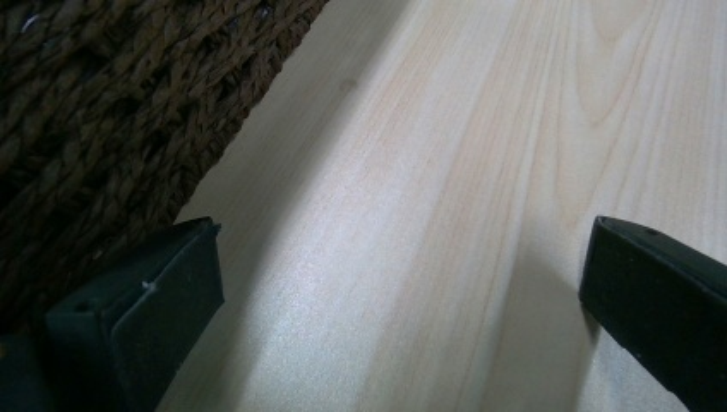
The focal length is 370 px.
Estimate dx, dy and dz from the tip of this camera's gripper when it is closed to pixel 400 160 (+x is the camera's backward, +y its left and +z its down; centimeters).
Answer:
(-0.1, -0.2, -2.1)

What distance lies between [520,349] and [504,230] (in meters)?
0.031

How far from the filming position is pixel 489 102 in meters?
0.125

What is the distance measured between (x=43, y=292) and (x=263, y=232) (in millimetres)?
48

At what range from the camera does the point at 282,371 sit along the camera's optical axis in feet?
0.286

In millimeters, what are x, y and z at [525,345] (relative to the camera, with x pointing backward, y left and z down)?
(-91, -40, 34)

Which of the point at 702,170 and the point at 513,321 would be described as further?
the point at 702,170

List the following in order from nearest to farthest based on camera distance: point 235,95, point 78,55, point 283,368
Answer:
1. point 78,55
2. point 283,368
3. point 235,95

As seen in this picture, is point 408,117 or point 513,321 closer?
point 513,321

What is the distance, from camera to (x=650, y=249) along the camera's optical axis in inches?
2.70

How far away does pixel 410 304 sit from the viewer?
0.095 metres

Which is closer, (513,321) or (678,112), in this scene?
(513,321)

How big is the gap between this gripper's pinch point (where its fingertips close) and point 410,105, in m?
0.043

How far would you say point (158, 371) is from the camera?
2.45 inches

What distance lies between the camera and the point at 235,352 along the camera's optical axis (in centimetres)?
8.9

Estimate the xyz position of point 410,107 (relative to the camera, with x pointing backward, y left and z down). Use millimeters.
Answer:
(-123, -15, -33)

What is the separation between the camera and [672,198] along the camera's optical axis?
0.361ft

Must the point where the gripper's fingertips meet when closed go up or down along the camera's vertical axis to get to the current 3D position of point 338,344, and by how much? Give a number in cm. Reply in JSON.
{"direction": "down", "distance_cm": 2.6}

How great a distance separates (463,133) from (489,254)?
41 mm

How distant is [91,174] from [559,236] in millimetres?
114

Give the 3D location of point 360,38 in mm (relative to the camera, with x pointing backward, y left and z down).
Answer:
(-137, 1, -62)

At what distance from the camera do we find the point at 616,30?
5.58 inches

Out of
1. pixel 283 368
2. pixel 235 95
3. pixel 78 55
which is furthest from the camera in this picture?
pixel 235 95

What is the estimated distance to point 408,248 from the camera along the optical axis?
0.334 feet

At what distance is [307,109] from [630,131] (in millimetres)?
106

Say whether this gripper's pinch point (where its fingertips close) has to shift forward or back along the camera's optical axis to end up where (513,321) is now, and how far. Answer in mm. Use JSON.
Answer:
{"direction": "back", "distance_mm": 20}

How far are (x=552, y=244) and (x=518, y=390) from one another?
40 mm
